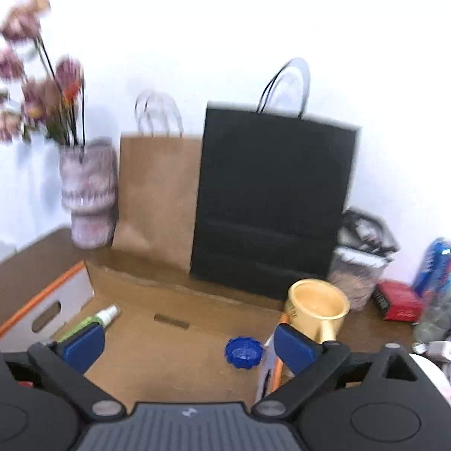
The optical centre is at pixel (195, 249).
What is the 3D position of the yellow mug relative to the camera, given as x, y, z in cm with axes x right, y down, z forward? 17.5, 8.3, 35.2
